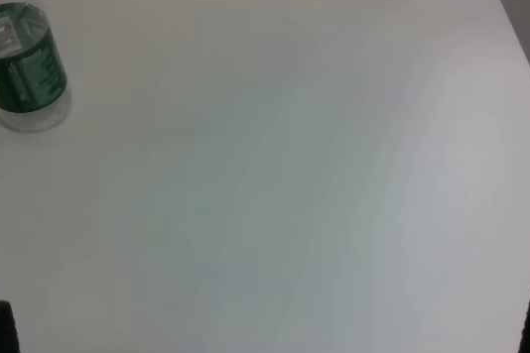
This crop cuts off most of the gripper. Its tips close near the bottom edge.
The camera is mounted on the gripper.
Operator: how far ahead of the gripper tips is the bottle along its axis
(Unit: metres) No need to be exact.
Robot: 0.28
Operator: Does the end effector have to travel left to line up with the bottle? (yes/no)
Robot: yes
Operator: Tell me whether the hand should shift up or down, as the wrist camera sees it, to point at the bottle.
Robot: up
